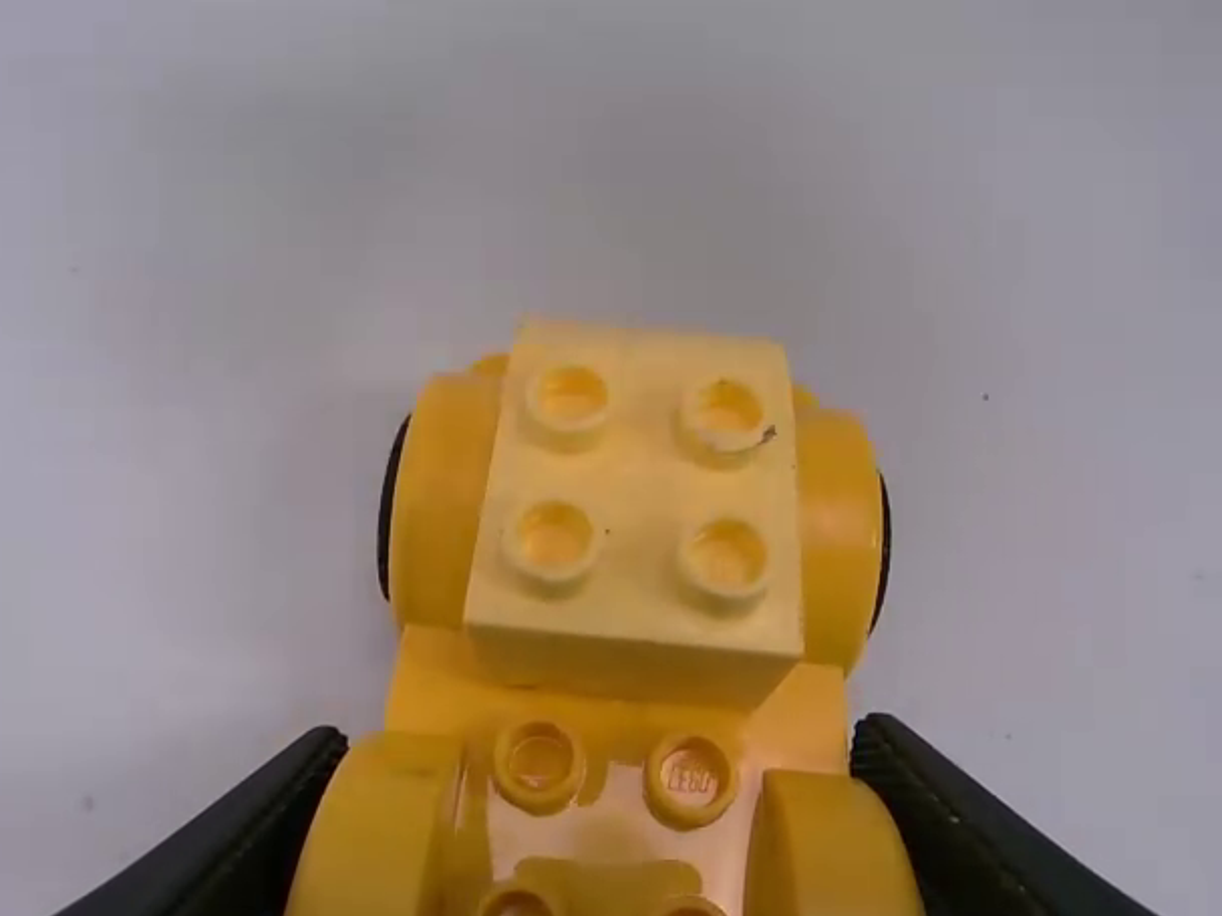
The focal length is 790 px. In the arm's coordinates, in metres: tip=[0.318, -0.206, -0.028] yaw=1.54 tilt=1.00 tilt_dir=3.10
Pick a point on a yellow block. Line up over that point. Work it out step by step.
Yellow block: at (639, 562)
Where the gripper would land: (599, 765)
Offset right in the picture ~ 0.004 m
Offset up in the picture ~ 0.013 m
Picture right, in the arm's axes = (cos(yaw), sin(yaw)) = (cos(1.54), sin(1.54)) = (0.031, 1.000)
Picture up, in the arm's axes = (-sin(yaw), cos(yaw)) = (-1.000, 0.031)
Move = offset right * picture right + offset up * picture up = 0.004 * (0.031, 1.000) + 0.013 * (-1.000, 0.031) = (-0.013, 0.004) m
Goal = tip + move = (0.318, -0.206) + (-0.013, 0.004) = (0.305, -0.202) m
Distance to move = sqrt((-0.013)**2 + 0.004**2) = 0.014 m
Lined up before moving (within 0.02 m)? 0.014 < 0.02, so yes
